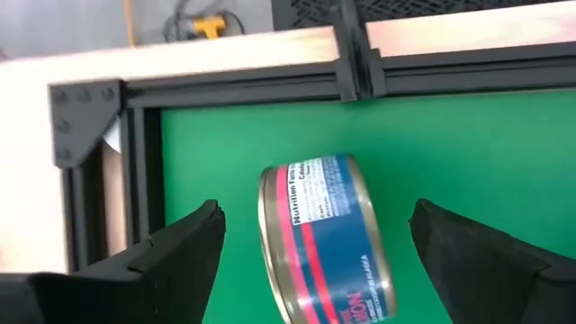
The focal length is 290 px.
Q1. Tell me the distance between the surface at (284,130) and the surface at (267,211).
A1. 86 millimetres

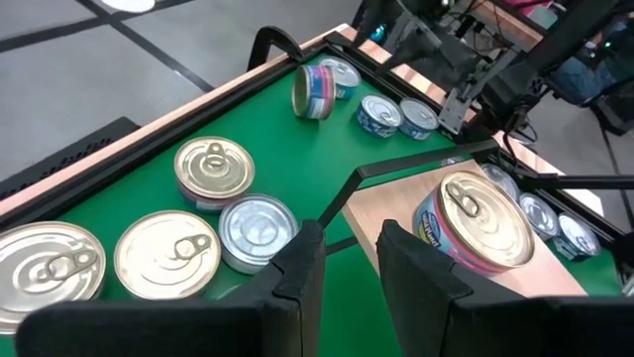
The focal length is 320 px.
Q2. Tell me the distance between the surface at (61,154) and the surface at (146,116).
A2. 922 millimetres

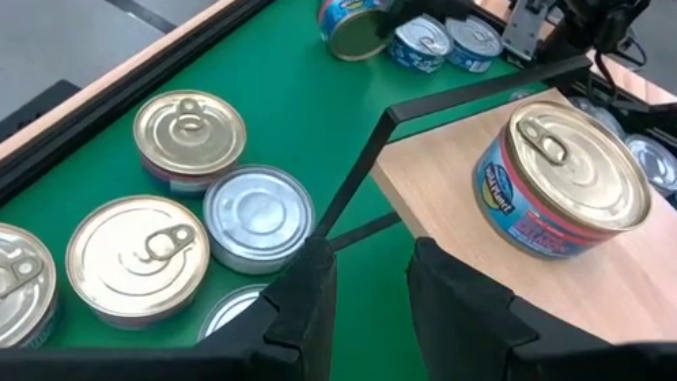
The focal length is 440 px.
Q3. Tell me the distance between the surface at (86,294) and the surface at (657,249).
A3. 361 millimetres

